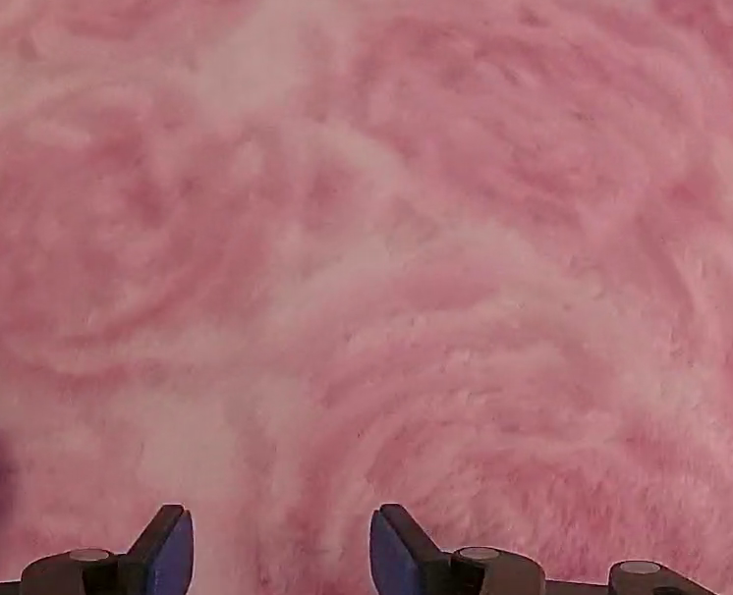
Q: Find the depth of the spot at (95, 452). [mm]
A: Roughly 197 millimetres.
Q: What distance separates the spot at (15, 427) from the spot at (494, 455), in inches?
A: About 5.5 inches apart.
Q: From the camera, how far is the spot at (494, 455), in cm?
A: Close to 18.7 centimetres.
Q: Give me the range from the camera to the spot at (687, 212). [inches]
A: 8.1 inches.
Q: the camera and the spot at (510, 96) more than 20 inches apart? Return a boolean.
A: false
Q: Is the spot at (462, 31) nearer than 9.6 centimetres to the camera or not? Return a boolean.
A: false
